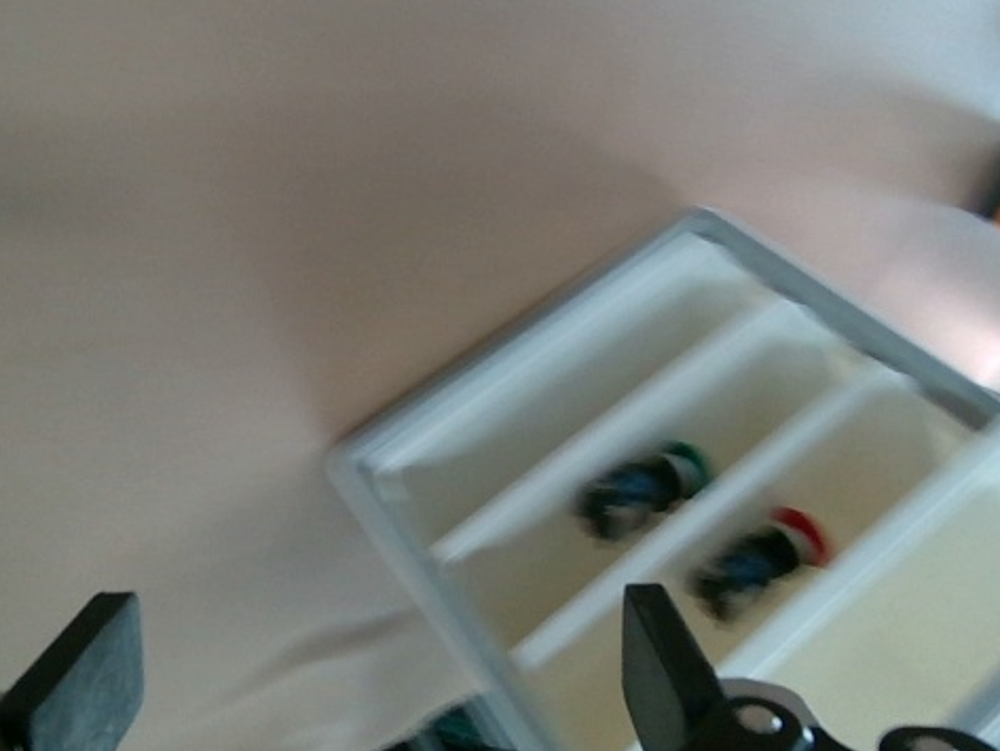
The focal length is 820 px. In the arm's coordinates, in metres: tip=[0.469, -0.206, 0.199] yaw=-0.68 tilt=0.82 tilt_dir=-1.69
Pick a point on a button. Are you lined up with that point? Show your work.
Button: at (762, 559)
Spot straight below the gripper: (117, 134)
Gap right in the picture: about 0.249 m
Gap up in the picture: about -0.282 m
Picture right, in the arm's axes = (cos(yaw), sin(yaw)) = (cos(-0.68), sin(-0.68)) = (0.778, -0.629)
Picture up, in the arm's axes = (-sin(yaw), cos(yaw)) = (0.629, 0.778)
Move = gap right * picture right + gap up * picture up = 0.249 * (0.778, -0.629) + (-0.282) * (0.629, 0.778) = (0.016, -0.376) m
Goal = tip + move = (0.469, -0.206) + (0.016, -0.376) = (0.485, -0.582) m
Length of the move = sqrt(0.016^2 + (-0.376)^2) = 0.376 m
Lined up (within 0.02 m)? 0.376 >= 0.02, so no
